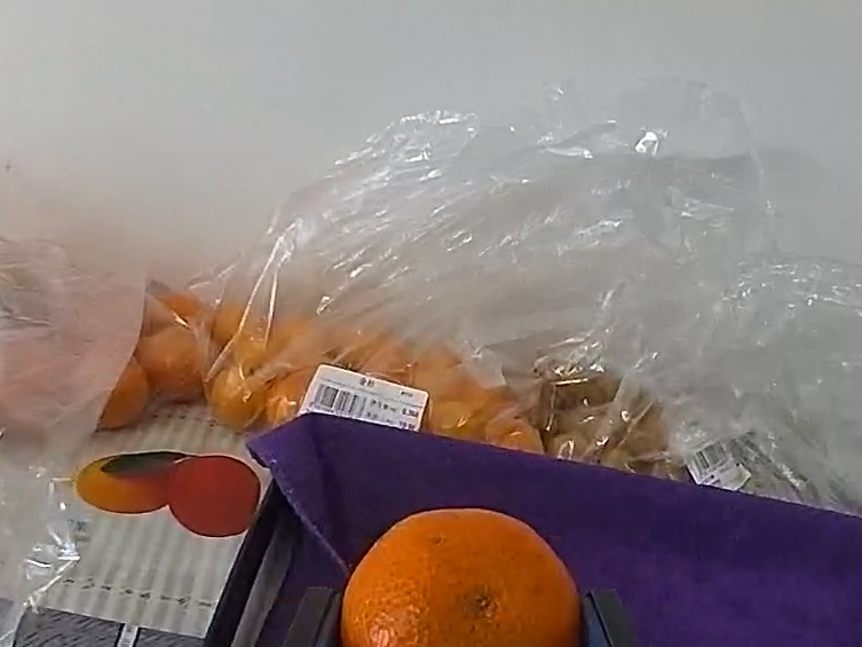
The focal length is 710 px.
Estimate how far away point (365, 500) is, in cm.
28.1
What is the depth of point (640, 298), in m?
0.373
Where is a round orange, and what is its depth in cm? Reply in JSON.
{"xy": [461, 613], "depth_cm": 9.9}
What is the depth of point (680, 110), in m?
0.361
